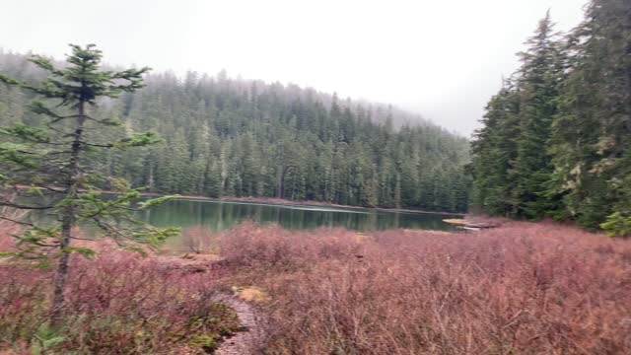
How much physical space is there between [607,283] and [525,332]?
485 cm

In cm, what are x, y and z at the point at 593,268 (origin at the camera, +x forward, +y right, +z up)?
(928, 640, -210)

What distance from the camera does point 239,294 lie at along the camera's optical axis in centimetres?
1223

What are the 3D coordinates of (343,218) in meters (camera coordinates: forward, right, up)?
(58.50, 4.08, -5.94)

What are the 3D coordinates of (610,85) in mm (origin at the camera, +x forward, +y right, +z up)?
(18469, 13543, 4228)

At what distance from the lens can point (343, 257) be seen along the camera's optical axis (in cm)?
1489

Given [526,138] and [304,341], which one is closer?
[304,341]

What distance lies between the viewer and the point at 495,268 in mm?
10008

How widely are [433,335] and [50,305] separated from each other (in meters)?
6.25

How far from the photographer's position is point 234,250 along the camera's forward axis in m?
16.1

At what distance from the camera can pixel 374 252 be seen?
1403cm

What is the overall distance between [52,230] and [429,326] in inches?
217

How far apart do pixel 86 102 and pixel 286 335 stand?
16.7 feet

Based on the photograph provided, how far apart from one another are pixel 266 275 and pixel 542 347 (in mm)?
10591

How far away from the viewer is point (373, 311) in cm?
649

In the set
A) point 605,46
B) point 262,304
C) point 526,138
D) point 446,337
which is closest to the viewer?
point 446,337

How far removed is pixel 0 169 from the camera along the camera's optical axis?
5973 mm

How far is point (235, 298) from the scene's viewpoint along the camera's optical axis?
11.9 meters

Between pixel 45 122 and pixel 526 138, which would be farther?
pixel 526 138

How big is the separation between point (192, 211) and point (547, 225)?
37.9 meters

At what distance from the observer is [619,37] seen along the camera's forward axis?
58.7 feet

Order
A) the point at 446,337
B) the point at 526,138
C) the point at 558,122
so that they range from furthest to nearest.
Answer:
the point at 526,138 → the point at 558,122 → the point at 446,337

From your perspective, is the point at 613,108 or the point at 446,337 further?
the point at 613,108
